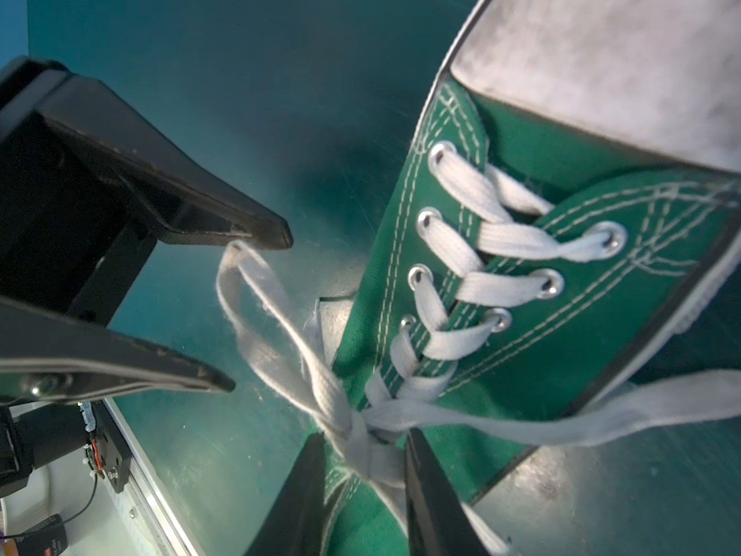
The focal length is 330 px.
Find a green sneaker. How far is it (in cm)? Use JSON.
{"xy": [612, 134], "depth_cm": 7.2}
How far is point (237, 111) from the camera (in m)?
0.20
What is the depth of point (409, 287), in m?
0.10
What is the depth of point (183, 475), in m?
0.30
